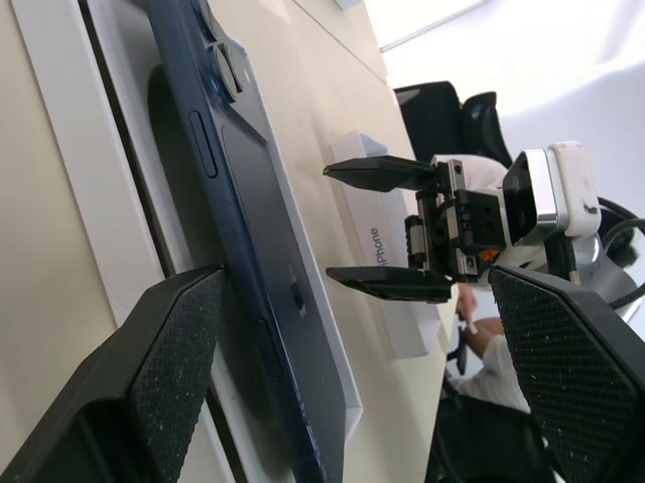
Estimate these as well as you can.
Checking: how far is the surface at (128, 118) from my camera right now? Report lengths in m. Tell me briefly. The estimated depth of the surface at (128, 118) from the camera is 0.107 meters.
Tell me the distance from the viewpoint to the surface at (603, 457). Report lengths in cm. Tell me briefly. From the viewpoint of this photo, the surface at (603, 457) is 6.2 centimeters away.
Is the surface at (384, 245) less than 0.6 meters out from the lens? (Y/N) Y
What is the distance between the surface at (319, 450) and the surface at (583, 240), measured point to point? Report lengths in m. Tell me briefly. The distance separating the surface at (319, 450) and the surface at (583, 240) is roughly 0.170 meters.
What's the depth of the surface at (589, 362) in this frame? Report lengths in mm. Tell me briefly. Seen from the camera, the surface at (589, 362) lies at a depth of 64 millimeters.
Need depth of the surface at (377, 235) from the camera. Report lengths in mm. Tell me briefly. Seen from the camera, the surface at (377, 235) lies at a depth of 355 millimeters.
